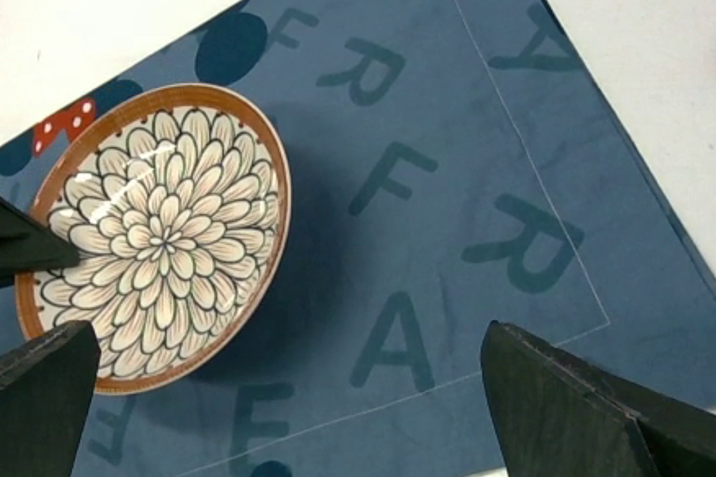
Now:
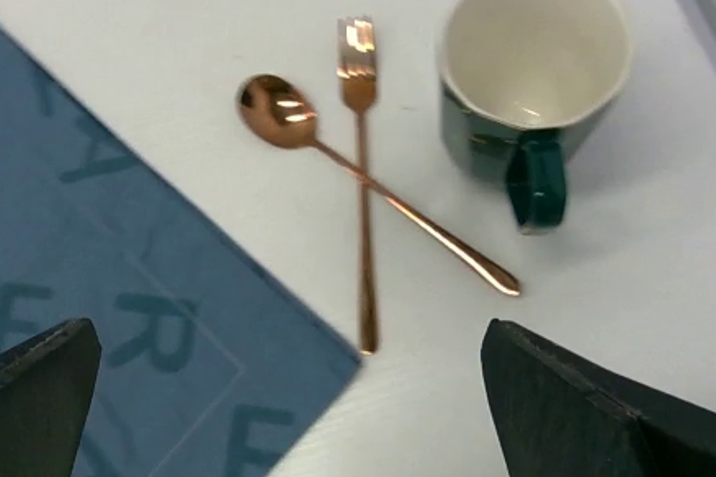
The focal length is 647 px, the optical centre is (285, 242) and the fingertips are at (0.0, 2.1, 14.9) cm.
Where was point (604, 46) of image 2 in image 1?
out of view
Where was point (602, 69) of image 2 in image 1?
out of view
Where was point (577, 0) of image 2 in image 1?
out of view
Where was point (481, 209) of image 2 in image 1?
out of view
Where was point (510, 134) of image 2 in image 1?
out of view
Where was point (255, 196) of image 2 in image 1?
[711, 147]
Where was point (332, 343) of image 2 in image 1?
out of view
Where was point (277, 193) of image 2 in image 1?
out of view
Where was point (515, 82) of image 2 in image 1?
out of view
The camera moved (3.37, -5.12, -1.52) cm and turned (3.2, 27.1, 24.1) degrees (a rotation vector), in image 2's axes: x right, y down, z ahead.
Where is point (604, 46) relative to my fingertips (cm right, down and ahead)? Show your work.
Match in image 1: out of view, so can't triangulate
Estimated depth ≈ 28.1 cm
Right of the camera ≈ 14.0 cm
Down from the camera ≈ -8.6 cm
From the fingertips = (right, down, depth) - fingertips = (14.0, -8.6, 28.1) - (0.0, 2.1, 14.9) = (14.0, -10.7, 13.2) cm
Would closing now pinch that exact spot? no
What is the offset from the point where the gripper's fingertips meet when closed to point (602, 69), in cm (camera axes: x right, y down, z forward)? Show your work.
Match in image 1: out of view, so can't triangulate
Estimated depth ≈ 27.9 cm
Right of the camera ≈ 13.8 cm
Down from the camera ≈ -7.6 cm
From the fingertips = (right, down, depth) - fingertips = (13.8, -7.6, 27.9) - (0.0, 2.1, 14.9) = (13.8, -9.7, 13.0) cm
Would closing now pinch that exact spot? no
